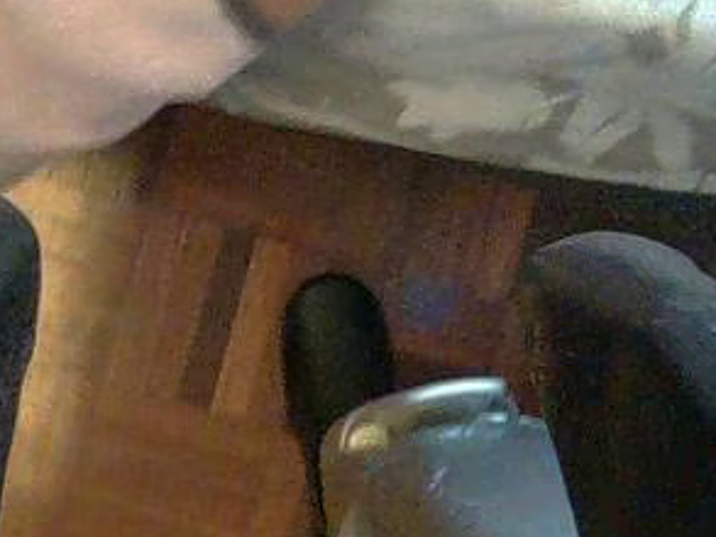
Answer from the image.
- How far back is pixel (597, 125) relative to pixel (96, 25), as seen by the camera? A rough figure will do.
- about 10 cm
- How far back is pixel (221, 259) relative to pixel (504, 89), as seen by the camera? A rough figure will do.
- about 34 cm
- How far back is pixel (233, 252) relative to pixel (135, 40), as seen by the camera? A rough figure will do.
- about 42 cm
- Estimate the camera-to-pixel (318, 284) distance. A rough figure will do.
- about 66 cm
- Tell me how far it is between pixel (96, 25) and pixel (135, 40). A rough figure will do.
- about 1 cm
